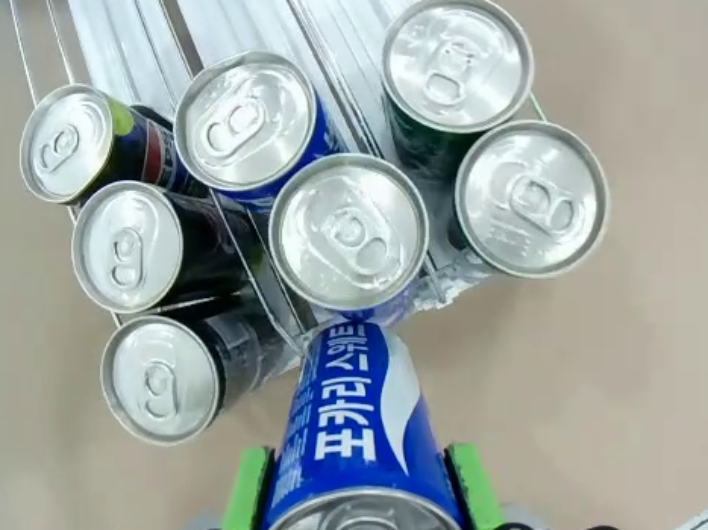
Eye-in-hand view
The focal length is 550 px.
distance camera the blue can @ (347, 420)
Its depth is about 5.3 inches.

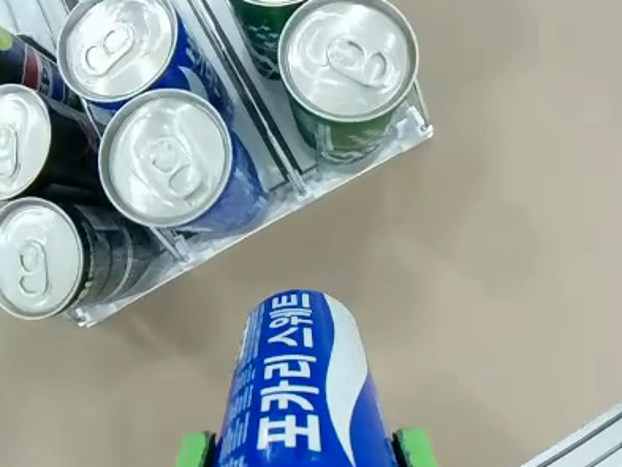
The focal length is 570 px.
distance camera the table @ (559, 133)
Its depth is about 13.5 inches.

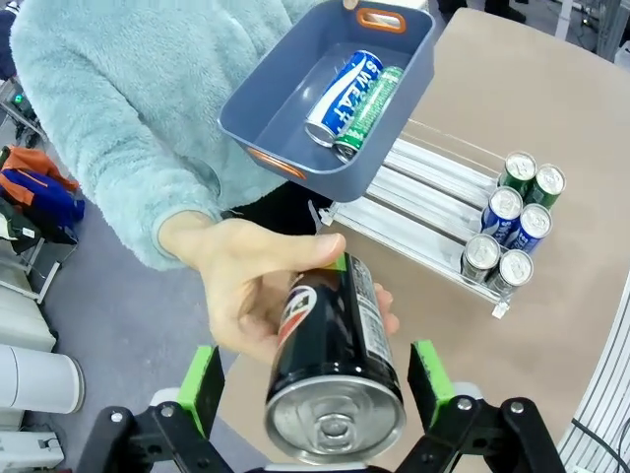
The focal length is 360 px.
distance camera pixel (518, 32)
Its depth is about 28.6 inches.

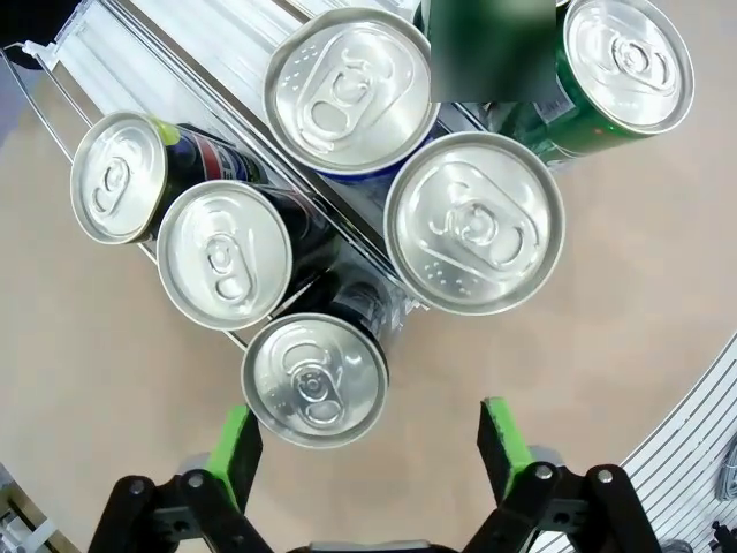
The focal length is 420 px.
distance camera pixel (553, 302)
Its depth is about 10.1 inches.

